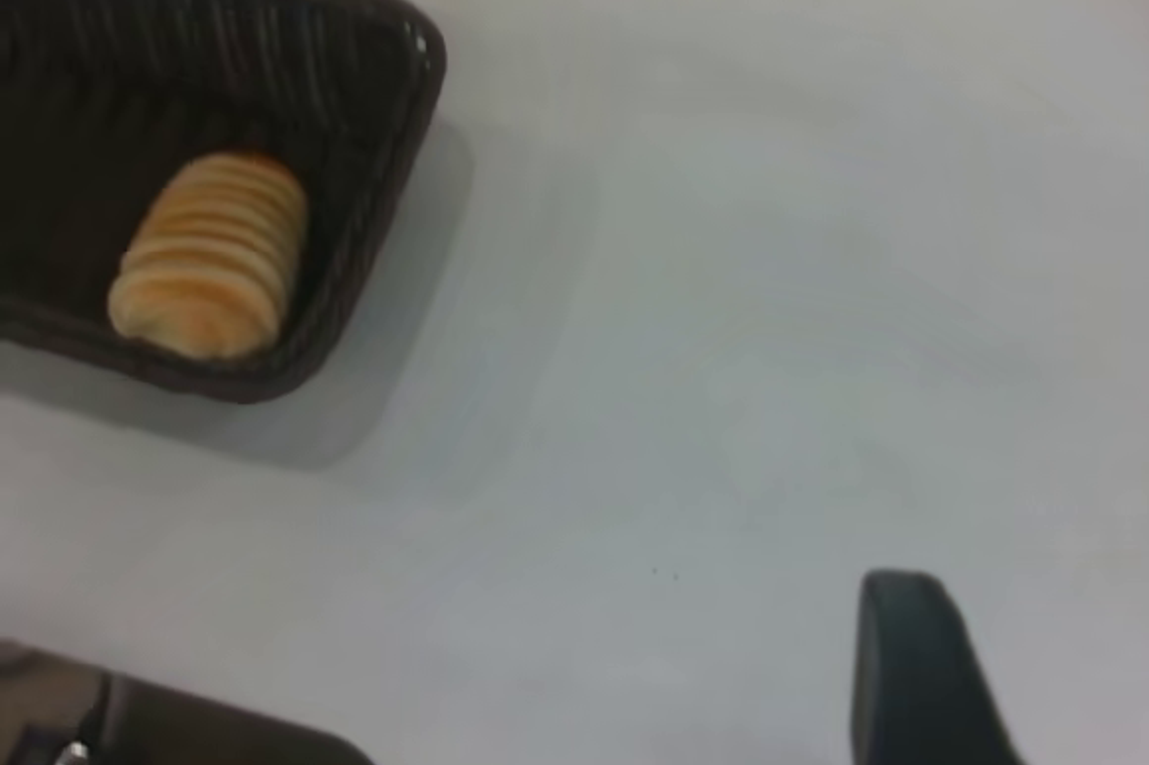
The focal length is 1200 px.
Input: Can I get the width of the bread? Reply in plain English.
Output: The real width of the bread is roughly 6.7 cm.
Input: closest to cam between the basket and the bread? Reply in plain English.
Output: Between the basket and the bread, the lens is nearest to the bread.
